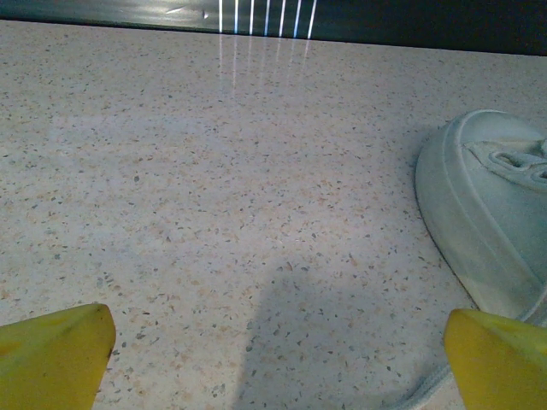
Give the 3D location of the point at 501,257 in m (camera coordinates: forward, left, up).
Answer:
(0.180, -0.124, -0.029)

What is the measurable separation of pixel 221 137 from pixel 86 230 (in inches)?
4.79

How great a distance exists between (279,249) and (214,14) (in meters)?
0.331

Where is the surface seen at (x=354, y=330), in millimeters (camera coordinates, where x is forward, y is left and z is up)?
(176, -43, -67)

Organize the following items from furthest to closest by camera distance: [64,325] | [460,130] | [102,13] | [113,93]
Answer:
[102,13], [113,93], [460,130], [64,325]

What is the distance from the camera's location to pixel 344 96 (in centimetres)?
33.4

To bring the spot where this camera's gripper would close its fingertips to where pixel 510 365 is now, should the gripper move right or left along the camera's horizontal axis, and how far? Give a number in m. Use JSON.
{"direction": "right", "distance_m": 0.048}

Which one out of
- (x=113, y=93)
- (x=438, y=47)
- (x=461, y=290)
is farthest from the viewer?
(x=438, y=47)

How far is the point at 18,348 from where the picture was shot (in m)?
0.068

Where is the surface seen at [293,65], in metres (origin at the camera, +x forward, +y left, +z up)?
(0.368, -0.022, 0.155)

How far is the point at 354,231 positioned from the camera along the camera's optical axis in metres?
0.221

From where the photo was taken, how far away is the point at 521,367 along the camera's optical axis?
0.214 ft

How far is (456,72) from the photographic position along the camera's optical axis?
0.404 metres

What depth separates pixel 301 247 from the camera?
0.680 ft

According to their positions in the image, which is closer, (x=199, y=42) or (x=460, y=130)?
(x=460, y=130)

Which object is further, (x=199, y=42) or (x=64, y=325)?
(x=199, y=42)

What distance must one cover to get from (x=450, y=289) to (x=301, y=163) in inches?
5.25

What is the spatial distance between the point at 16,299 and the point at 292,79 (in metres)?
0.294

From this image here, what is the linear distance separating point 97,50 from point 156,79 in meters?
0.085

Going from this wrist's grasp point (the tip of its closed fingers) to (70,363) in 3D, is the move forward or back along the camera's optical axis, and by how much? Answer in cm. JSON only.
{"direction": "back", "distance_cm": 1.7}

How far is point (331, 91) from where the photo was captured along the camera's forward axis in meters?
0.338

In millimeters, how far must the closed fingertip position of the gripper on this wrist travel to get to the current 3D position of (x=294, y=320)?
88

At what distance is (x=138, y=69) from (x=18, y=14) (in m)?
0.188

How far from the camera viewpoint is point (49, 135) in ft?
0.820

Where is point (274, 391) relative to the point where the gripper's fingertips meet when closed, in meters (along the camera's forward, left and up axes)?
(0.059, 0.001, -0.052)

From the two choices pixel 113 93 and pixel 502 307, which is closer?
pixel 502 307

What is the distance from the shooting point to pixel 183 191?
0.227m
